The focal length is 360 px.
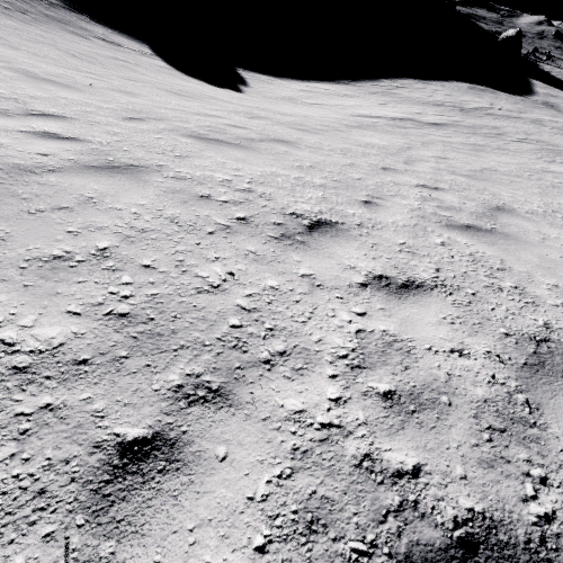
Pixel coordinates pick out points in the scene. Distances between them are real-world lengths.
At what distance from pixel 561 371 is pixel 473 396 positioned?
3.03 feet

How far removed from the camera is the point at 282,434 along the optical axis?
5.60 ft

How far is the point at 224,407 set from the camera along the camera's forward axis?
1.75 m

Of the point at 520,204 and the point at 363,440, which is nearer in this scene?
the point at 363,440

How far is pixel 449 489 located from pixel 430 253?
259 centimetres

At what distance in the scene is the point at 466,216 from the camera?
5189 millimetres

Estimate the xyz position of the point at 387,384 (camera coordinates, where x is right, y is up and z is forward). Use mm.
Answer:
(610, -587, 2120)

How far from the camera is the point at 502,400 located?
223cm

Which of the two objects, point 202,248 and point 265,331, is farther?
point 202,248

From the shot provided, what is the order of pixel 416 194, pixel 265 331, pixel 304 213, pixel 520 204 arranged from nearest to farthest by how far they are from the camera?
pixel 265 331 < pixel 304 213 < pixel 416 194 < pixel 520 204

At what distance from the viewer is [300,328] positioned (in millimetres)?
2356

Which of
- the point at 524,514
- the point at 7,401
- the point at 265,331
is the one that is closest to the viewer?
the point at 7,401

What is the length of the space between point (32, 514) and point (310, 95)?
2270 centimetres

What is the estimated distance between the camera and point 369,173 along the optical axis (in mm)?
6378

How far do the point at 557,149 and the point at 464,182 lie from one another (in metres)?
12.2

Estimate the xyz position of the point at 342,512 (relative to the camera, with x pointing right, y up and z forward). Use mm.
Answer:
(242, -917, 1485)

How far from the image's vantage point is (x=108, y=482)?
4.49 feet

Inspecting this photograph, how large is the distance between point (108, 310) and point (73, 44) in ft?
53.2

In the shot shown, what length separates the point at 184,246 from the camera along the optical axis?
2.77 metres

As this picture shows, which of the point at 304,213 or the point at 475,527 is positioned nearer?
the point at 475,527

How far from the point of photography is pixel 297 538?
1.37 metres

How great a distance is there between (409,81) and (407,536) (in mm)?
36327

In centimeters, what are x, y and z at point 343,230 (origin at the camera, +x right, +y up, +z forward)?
(66, 55, 382)
